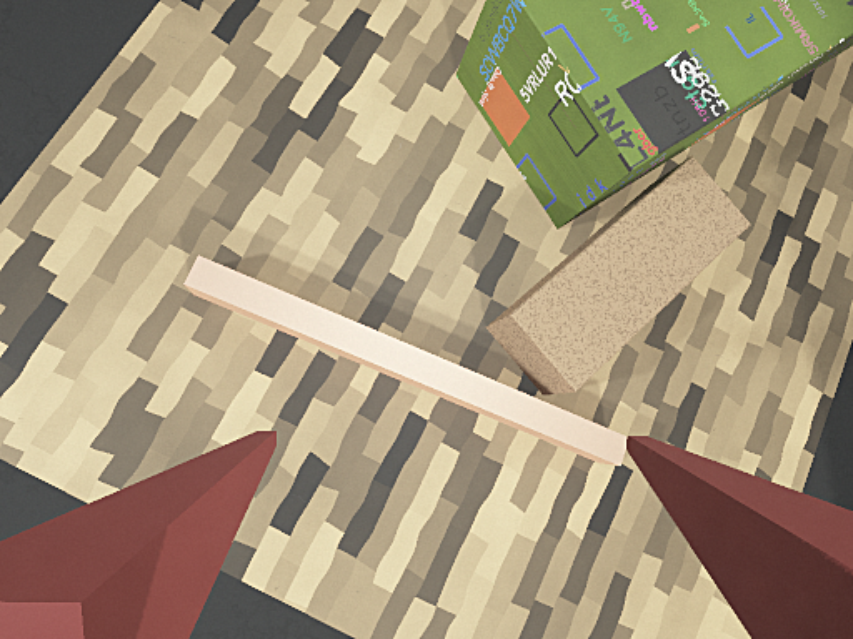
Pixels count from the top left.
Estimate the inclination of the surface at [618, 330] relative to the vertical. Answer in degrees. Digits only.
90
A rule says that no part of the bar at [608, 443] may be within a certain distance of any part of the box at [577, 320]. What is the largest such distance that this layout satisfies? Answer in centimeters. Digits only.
0.7
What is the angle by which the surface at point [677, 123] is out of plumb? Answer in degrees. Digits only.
90
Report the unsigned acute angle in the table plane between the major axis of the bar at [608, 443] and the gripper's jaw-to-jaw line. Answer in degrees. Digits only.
21
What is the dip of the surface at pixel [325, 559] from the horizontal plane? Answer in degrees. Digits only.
0
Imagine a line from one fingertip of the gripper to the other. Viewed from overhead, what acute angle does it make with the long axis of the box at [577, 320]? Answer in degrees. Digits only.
42
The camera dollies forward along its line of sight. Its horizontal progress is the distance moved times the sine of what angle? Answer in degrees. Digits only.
14
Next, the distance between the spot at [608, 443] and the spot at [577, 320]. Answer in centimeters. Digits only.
6.5
